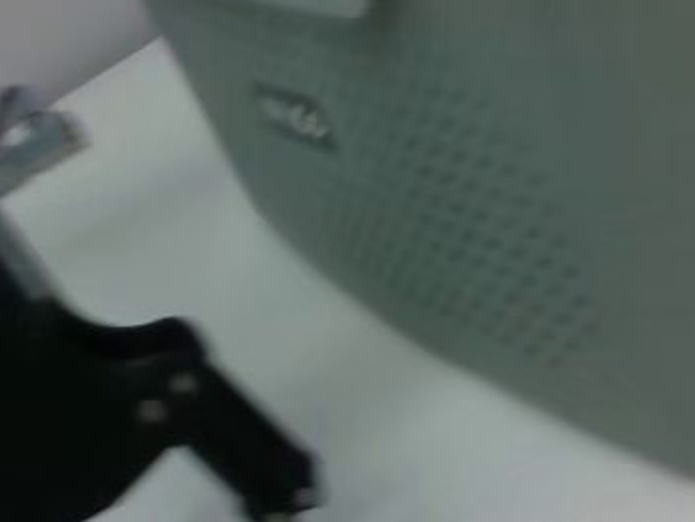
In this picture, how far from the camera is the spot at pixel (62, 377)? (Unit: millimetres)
I'd say 281 millimetres.

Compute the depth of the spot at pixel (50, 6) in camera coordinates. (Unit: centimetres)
83.4 centimetres, roughly.

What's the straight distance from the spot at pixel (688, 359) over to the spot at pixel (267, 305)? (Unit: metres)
They're about 0.239 metres apart.

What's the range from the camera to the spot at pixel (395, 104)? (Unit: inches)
Close to 13.4 inches.

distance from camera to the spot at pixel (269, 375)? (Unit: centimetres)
Somewhere near 48.0 centimetres.

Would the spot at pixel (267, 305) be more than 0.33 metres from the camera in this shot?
Yes.

